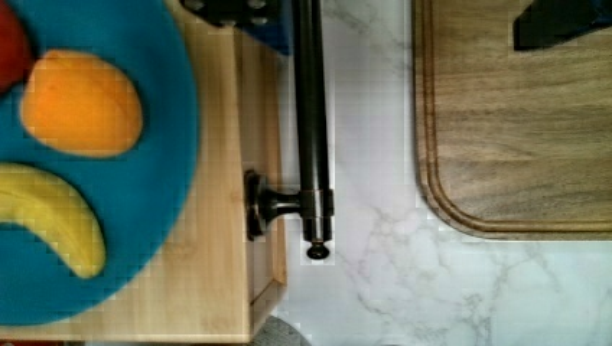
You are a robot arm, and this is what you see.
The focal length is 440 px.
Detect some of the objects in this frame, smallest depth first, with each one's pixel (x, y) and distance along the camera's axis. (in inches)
orange fruit: [74, 103], 8.9 in
yellow banana: [38, 201], 10.0 in
red apple: [16, 58], 10.1 in
blue plate: [137, 196], 10.7 in
wooden drawer cabinet: [208, 283], 10.8 in
wooden cutting board: [511, 144], 14.1 in

